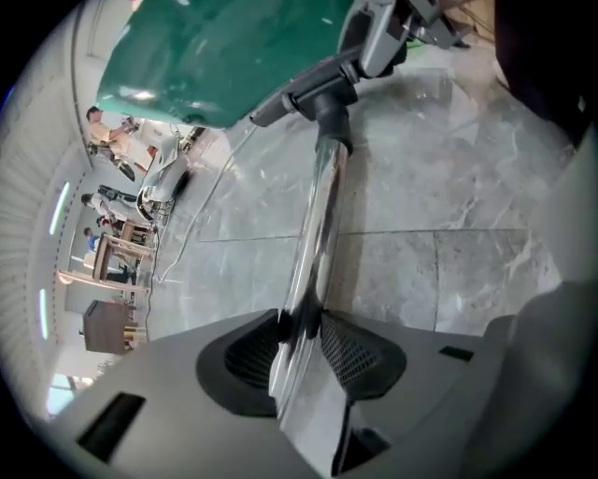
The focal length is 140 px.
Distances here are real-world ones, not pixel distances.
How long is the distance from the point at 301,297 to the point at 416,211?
11.9 centimetres

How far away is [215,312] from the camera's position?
195 mm

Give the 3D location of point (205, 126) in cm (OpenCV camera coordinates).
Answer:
(-41.6, -51.3, 46.2)

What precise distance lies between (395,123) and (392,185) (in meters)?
0.101

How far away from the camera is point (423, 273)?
3.39 inches

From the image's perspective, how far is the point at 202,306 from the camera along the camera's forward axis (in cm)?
22.0

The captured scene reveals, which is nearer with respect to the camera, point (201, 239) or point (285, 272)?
point (285, 272)

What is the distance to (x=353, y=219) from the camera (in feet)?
0.419

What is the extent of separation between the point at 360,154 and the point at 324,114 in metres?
0.062

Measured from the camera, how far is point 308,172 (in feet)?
0.572

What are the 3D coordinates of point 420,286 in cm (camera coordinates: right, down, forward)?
(9.3, 3.5, 8.5)

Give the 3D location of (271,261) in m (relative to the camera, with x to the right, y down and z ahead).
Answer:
(-0.031, 0.024, 0.164)

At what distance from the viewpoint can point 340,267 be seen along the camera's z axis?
0.122 metres

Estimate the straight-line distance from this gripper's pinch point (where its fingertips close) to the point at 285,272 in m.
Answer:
0.049

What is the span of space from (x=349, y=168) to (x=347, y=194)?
3.4 centimetres

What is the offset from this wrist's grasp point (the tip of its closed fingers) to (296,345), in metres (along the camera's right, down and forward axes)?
(-0.009, 0.024, -0.020)

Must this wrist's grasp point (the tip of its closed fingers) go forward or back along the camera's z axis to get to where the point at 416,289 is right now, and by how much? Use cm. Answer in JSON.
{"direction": "back", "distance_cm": 2.4}

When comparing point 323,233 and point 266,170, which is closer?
point 323,233

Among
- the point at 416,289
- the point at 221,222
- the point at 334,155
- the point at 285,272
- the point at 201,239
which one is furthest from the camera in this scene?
the point at 201,239

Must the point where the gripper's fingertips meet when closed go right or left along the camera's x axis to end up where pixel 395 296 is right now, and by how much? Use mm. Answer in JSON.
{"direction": "right", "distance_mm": 68}

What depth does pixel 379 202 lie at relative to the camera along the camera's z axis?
0.119 metres

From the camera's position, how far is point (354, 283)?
0.367 ft

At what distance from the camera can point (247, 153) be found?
296mm

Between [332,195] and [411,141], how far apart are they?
0.121 meters

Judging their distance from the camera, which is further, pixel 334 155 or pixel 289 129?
pixel 289 129

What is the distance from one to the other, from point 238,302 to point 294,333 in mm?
113

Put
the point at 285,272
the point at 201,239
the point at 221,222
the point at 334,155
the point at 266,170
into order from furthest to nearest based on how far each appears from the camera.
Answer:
1. the point at 201,239
2. the point at 221,222
3. the point at 266,170
4. the point at 285,272
5. the point at 334,155
